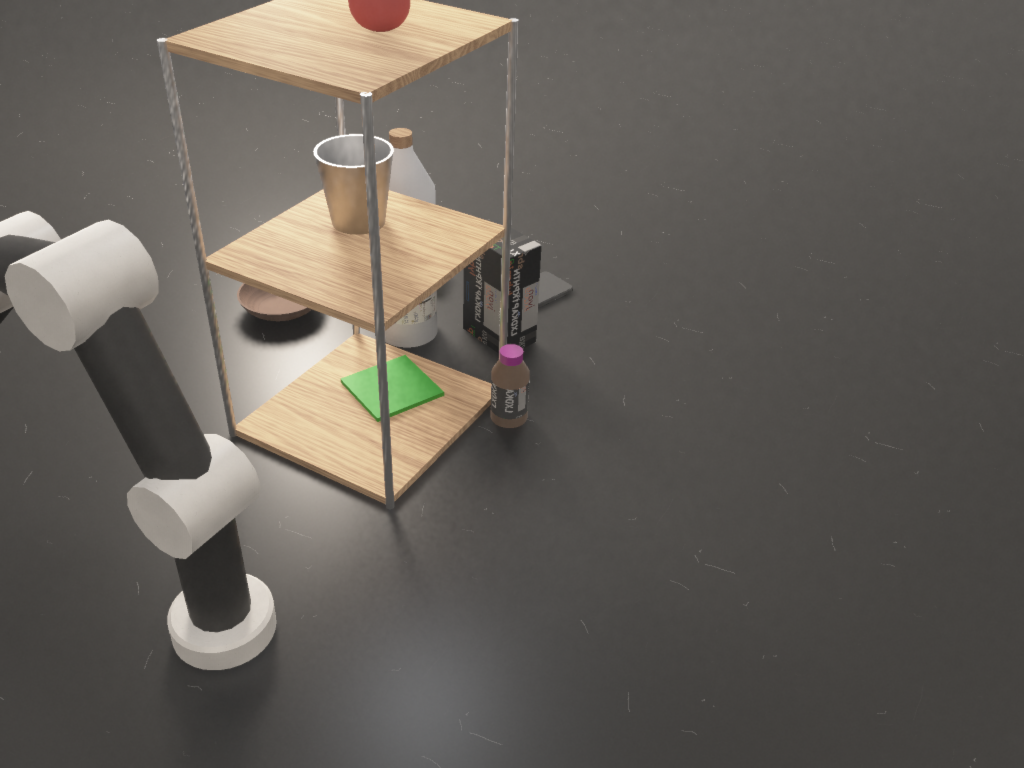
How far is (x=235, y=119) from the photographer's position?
2.08 metres

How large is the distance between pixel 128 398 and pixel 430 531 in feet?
1.38

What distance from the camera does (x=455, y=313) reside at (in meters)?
1.51

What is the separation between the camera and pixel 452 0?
2798 millimetres

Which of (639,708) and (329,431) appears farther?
(329,431)

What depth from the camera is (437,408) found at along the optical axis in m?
1.31

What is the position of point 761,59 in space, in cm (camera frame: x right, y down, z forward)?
(62.8, -81.7, 248.5)

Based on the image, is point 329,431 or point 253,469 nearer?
point 253,469

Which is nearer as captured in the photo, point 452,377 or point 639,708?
point 639,708

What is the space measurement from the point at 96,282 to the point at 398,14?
40.9 cm

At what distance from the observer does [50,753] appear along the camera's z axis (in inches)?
35.71

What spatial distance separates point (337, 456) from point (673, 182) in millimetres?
983

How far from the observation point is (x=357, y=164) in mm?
1194

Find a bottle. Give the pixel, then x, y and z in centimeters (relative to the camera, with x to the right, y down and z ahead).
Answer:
(510, 388), at (-0.2, 0.6, 126.0)

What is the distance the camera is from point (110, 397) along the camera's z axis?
83.4 centimetres

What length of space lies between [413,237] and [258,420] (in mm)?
324

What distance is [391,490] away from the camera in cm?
115.6

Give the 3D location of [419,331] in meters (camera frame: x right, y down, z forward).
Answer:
(-0.134, -0.076, 1.427)

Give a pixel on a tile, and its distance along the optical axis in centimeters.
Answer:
[401, 387], 133.4 centimeters
